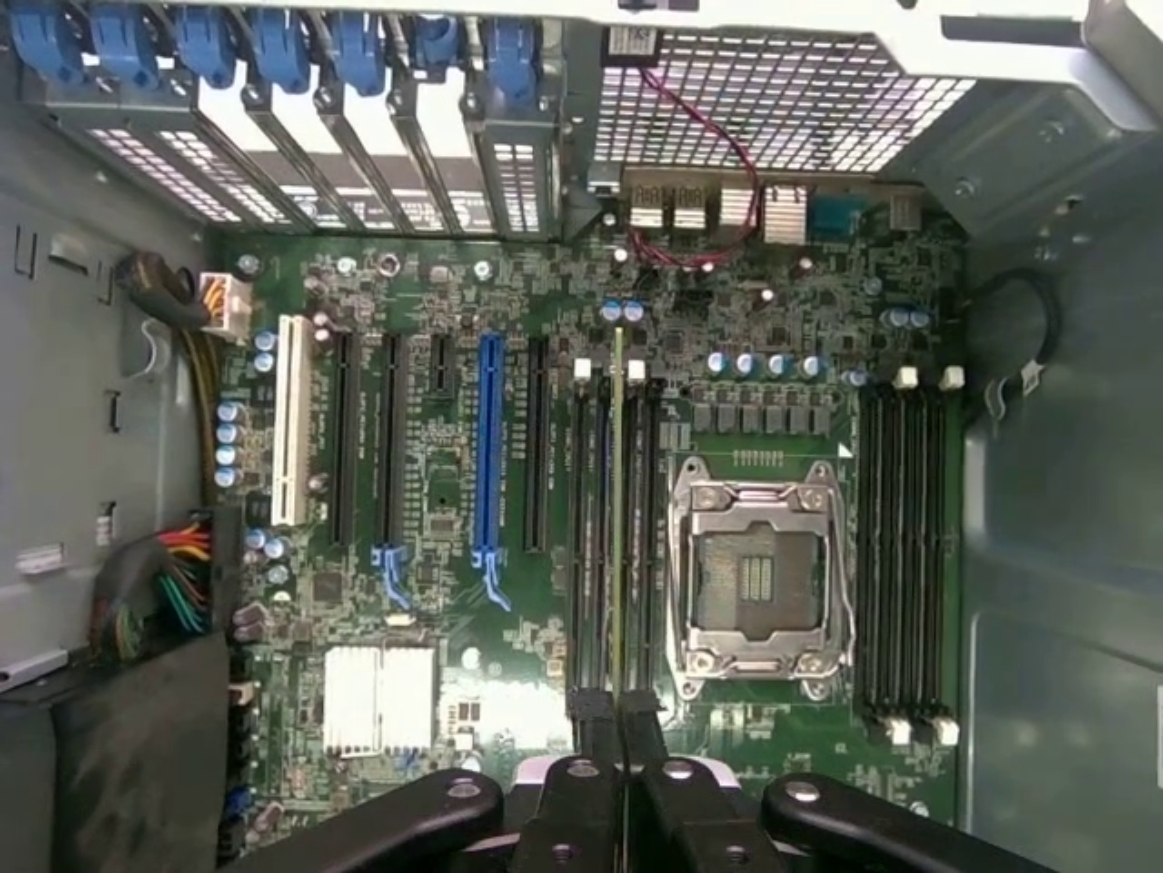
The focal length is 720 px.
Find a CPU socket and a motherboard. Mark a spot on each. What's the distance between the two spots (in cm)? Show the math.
CPU socket: pixel (756, 577), depth ≈ 30.8 cm
Motherboard: pixel (531, 471), depth ≈ 30.2 cm
Gap in the image plane ≈ 10.7 cm
Depth gap = 30.8 − 30.2 = 0.6 cm
Distance = √(gap in the image plane² + depth gap²) = √(10.7² + 0.6²) = 10.7 cm
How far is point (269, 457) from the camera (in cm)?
30.5
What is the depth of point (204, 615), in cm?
28.0
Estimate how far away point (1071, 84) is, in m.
0.182
